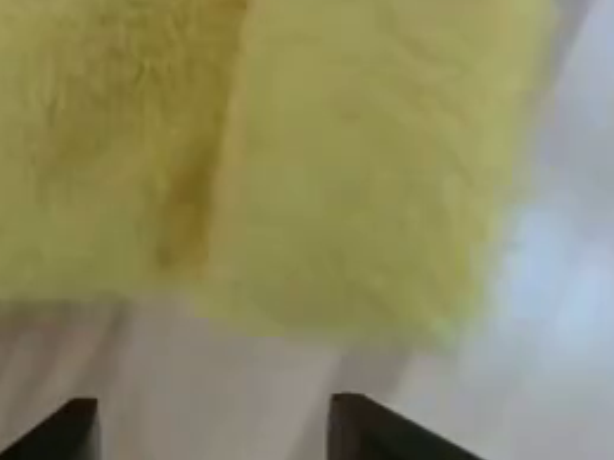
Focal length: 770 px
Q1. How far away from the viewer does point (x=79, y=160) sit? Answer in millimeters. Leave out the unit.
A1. 102

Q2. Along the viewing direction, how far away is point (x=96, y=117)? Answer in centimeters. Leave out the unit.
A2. 10.1

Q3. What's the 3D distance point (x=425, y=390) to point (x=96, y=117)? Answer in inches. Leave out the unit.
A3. 3.7

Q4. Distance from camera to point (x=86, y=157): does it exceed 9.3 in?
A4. No

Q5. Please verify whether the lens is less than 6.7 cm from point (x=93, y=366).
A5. No

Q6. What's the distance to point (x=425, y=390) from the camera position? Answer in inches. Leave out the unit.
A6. 6.5

